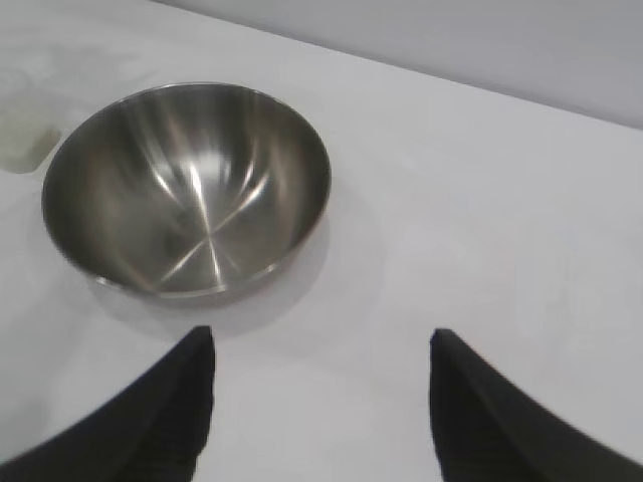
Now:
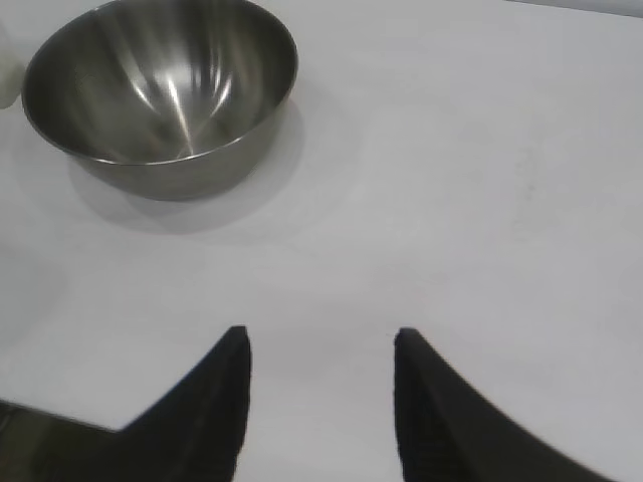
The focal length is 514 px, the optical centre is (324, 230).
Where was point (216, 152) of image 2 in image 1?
[241, 286]
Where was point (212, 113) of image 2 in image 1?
[240, 207]
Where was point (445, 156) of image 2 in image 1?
[472, 279]
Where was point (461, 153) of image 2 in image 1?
[488, 277]
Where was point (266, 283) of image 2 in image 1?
[279, 412]
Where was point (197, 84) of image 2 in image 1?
[226, 175]
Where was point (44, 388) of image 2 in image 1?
out of view
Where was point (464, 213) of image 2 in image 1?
[486, 350]
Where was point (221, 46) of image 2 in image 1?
[257, 140]
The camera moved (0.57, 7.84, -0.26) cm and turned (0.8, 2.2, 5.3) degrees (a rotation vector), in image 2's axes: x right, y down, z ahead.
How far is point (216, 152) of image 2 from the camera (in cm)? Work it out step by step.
Match in image 1: (241, 286)
Lens distortion: small
Corrected for the turn = (241, 286) rotated by (-0.8, -2.2, -5.3) degrees = (226, 302)
Disparity in y = 302 - 152 = 150 px
Pixels from centre = 302 - 230 = 72 px
Depth = (focal length * move down - pixels from centre * move ahead) / disparity = (514 * 7.84 - 72 * (-0.26)) / 150 = (4029.76 - (-18.72)) / 150 = 4048.48 / 150 = 27.0 cm
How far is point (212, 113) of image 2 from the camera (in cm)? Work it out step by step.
Match in image 1: (240, 207)
Lens distortion: small
Corrected for the turn = (240, 207) rotated by (-0.8, -2.2, -5.3) degrees = (218, 223)
Disparity in y = 223 - 113 = 110 px
Pixels from centre = 223 - 230 = -7 px
Depth = (focal length * move down - pixels from centre * move ahead) / disparity = (514 * 7.84 - (-7) * (-0.26)) / 110 = (4029.76 - 1.82) / 110 = 4027.94 / 110 = 36.6 cm
